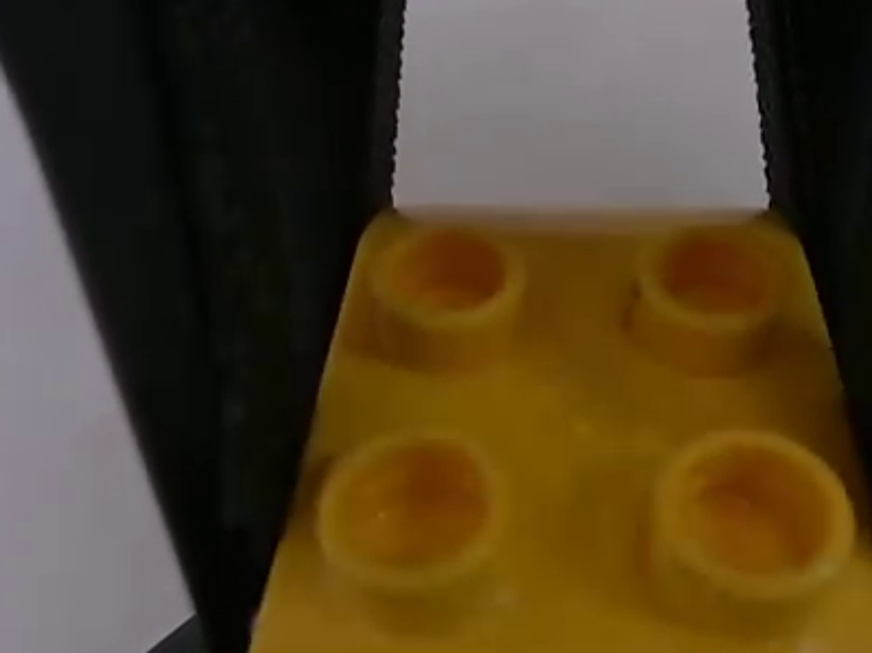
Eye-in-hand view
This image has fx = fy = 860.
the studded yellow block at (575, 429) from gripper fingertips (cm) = 5.2
